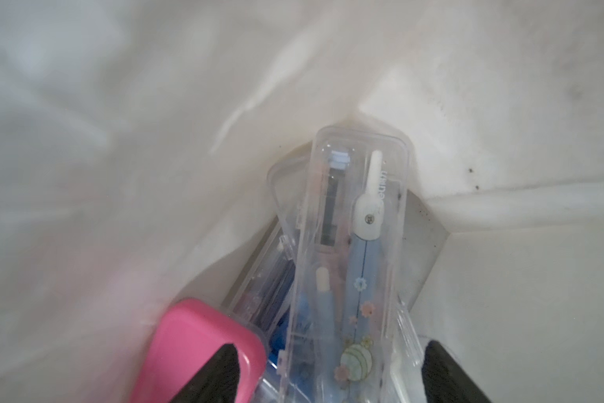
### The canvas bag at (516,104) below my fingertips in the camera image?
No.

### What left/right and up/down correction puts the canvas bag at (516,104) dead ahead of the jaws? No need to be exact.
Move 47 mm to the right and 80 mm up to align with the canvas bag at (516,104).

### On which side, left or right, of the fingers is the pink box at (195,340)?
Left!

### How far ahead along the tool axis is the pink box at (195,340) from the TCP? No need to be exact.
Roughly 13 mm.

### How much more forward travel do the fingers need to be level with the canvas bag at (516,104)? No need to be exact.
It's 8 mm.

